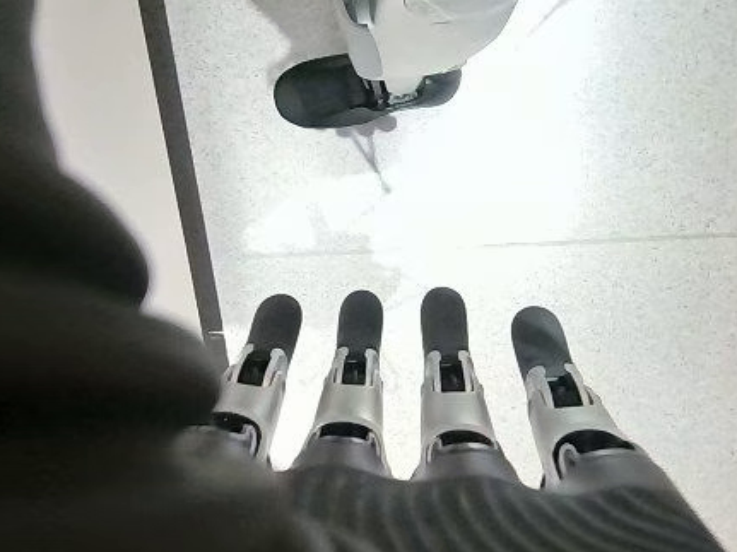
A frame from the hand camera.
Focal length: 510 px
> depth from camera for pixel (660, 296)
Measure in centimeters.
55.2 centimeters
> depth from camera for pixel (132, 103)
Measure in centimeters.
42.5 centimeters
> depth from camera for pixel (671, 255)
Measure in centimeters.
53.9 centimeters
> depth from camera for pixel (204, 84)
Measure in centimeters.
53.5 centimeters
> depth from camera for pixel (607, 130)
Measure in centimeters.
51.4 centimeters
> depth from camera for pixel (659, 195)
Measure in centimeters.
52.4 centimeters
